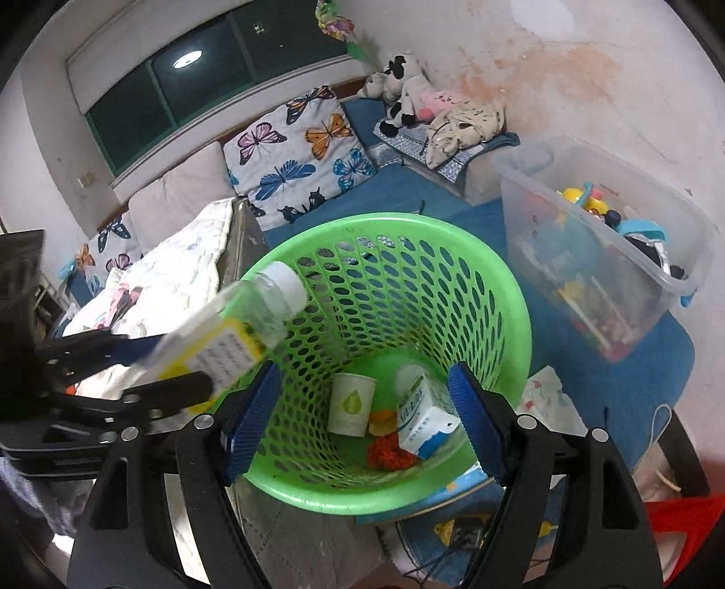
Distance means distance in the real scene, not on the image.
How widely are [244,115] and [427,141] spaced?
1.399 metres

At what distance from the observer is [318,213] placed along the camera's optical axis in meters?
1.068

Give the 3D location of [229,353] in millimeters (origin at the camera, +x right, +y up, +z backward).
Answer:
(-76, -34, -141)

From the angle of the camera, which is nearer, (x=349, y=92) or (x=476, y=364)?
(x=476, y=364)

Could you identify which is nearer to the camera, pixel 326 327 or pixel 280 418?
pixel 280 418

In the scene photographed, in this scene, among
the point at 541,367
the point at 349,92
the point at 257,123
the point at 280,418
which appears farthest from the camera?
the point at 349,92

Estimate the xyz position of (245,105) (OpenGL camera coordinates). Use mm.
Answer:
(-806, 1258, -1447)

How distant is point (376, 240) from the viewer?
300 mm

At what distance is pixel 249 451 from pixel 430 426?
0.750 ft

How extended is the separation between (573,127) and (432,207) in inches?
20.35

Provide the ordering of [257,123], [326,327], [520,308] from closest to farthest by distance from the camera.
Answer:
[520,308] < [326,327] < [257,123]

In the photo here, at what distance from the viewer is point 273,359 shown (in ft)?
0.965

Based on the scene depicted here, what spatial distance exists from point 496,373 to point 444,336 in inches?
6.23

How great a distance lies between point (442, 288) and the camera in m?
0.295

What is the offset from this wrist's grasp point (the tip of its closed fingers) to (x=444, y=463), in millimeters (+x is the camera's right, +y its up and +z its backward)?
(44, -60, -2)

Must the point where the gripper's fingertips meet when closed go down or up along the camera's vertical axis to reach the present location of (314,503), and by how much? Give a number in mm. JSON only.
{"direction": "down", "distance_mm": 86}

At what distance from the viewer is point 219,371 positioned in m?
0.136

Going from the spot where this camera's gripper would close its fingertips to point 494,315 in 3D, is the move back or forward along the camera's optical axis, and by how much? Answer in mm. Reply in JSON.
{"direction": "forward", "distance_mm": 86}

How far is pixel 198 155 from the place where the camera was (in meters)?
0.941

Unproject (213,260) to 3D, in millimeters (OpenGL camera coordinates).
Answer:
(-212, 44, -349)

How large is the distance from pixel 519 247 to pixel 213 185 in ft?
3.741

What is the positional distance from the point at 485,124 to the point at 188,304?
86.0cm

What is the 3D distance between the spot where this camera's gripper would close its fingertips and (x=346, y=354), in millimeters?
293

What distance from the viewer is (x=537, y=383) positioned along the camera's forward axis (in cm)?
38.5

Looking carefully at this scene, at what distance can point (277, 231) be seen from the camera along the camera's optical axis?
1.075 m

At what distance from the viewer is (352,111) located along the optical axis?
108.3 cm
